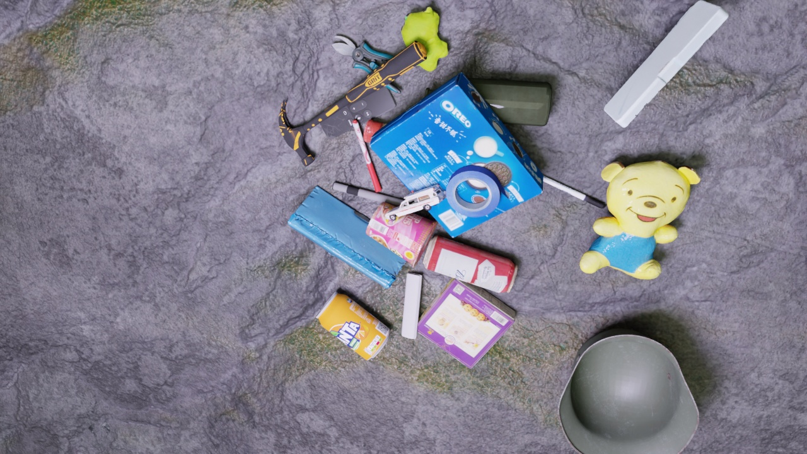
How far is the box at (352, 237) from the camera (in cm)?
112.1
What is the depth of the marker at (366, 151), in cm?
107.3
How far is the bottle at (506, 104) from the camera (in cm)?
96.9
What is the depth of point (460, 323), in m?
1.124
